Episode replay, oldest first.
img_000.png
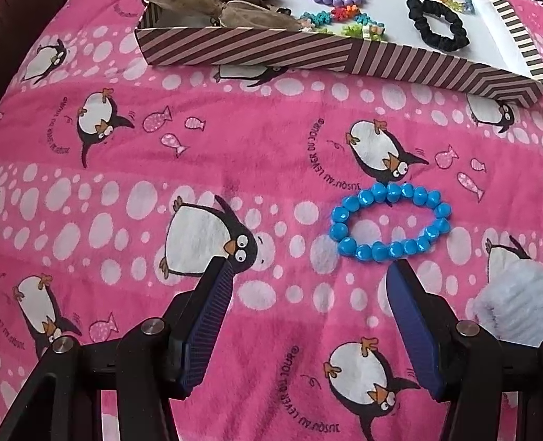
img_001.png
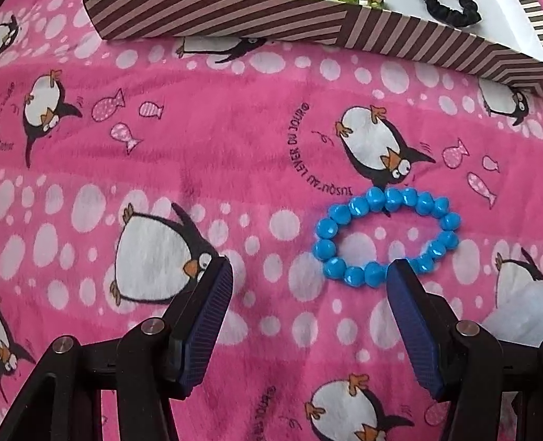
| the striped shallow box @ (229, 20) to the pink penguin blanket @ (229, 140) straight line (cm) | 6.8 |
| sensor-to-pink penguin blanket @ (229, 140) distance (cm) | 15.0 |
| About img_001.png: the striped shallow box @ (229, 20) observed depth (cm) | 14.7 |
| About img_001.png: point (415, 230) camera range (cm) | 14.6 |
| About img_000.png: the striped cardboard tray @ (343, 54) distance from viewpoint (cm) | 18.8 |
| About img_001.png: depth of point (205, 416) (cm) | 12.3 |
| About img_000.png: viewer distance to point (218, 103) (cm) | 20.0 |
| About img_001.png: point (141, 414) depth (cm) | 5.5 |
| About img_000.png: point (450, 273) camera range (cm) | 16.8 |
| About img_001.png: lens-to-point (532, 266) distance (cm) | 14.6 |
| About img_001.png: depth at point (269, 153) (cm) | 15.0 |
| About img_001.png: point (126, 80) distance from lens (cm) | 15.5 |
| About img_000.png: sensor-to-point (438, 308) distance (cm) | 8.4 |
